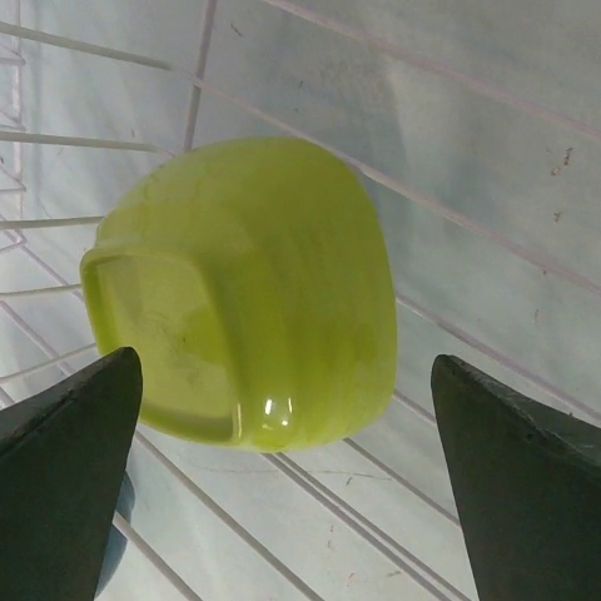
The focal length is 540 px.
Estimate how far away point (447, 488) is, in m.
0.205
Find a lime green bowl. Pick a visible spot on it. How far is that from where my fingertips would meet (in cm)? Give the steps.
Where the fingertips would meet: pixel (282, 366), depth ≈ 14.9 cm
Lime green bowl: pixel (256, 288), depth ≈ 12.5 cm
Forward = object depth − fingertip depth = 12.5 − 14.9 = -2.4 cm
Right of the fingertips ≈ -0.6 cm
Down from the fingertips ≈ -2.1 cm
Distance = √(forward² + right² + down²) = √((-2.4)² + (-0.6)² + (-2.1)²) = 3.2 cm
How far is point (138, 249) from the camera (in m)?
0.135
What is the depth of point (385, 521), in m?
0.232
